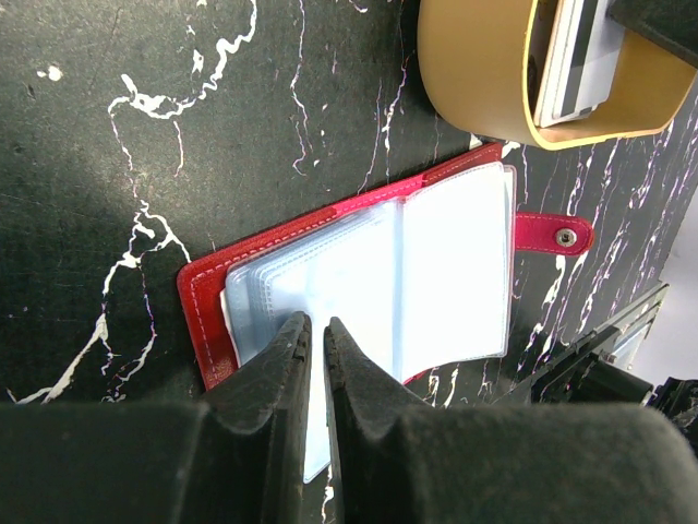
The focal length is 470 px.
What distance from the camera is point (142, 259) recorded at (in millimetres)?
118

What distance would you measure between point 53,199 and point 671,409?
1.582 ft

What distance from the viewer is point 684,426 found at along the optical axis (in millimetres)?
399

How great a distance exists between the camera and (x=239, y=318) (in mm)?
138

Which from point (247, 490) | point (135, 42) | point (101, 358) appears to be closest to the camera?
point (247, 490)

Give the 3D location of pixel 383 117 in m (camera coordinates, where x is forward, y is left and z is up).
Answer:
(0.162, -0.011, 0.049)

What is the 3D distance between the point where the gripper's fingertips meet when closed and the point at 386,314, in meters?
0.044

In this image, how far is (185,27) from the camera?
0.106 meters

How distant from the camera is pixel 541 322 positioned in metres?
0.362

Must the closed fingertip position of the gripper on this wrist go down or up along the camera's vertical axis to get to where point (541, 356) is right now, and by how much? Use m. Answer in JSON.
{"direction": "down", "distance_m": 0.058}

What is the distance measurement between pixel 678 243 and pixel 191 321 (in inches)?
27.96

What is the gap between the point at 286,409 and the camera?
3.45 inches

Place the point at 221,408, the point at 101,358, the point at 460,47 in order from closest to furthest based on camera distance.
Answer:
the point at 221,408 < the point at 101,358 < the point at 460,47

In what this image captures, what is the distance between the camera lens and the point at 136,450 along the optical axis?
3.1 cm

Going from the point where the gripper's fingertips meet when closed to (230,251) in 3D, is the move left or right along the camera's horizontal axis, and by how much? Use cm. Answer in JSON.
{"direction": "left", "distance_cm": 2.3}

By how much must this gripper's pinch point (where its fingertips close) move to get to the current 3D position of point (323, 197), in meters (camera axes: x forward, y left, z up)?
(0.006, -0.002, 0.040)

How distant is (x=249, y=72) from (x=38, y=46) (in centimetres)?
4.8

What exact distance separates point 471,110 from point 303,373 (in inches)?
3.88

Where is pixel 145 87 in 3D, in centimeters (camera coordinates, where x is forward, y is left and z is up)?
(10.4, 4.6, 3.9)

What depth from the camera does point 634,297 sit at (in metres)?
0.579

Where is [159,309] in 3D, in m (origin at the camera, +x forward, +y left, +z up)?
(0.126, 0.052, -0.013)

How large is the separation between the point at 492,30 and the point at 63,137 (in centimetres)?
11.2

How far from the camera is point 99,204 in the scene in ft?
0.346

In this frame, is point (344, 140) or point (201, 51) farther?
point (344, 140)

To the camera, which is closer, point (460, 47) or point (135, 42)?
point (135, 42)

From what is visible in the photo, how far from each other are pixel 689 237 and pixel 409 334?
0.608 meters

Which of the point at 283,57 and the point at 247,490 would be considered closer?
the point at 247,490
